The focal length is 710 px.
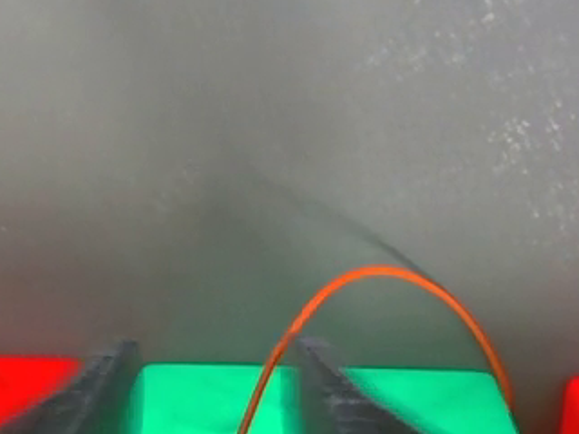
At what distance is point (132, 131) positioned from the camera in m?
0.19

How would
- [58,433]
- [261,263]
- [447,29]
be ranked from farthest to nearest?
[261,263], [447,29], [58,433]

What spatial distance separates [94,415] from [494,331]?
0.14 m

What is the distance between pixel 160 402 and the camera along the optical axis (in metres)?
0.19

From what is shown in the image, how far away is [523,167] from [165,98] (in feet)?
0.31

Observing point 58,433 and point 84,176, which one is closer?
point 58,433

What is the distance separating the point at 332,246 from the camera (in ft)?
0.65

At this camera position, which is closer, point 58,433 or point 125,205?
point 58,433

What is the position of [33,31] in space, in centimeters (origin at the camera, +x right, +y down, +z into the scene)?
(-6.7, -4.8, 18.2)

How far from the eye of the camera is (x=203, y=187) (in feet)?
0.63

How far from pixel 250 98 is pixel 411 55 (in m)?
0.04

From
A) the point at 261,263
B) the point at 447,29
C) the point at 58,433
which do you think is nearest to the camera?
the point at 58,433

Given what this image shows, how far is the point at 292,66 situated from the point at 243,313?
7.1cm

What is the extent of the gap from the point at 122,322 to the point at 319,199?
0.07 m

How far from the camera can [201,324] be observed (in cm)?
20.7

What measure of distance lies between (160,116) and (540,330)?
12.0cm

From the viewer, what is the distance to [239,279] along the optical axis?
0.20 meters

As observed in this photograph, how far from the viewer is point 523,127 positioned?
183 millimetres

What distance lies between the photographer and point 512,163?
0.19 m

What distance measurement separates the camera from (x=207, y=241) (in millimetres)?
198

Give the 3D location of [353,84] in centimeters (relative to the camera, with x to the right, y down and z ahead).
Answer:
(1.6, -3.3, 18.2)

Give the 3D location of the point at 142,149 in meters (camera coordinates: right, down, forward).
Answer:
(-0.040, -0.018, 0.190)

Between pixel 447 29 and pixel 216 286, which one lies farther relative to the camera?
pixel 216 286
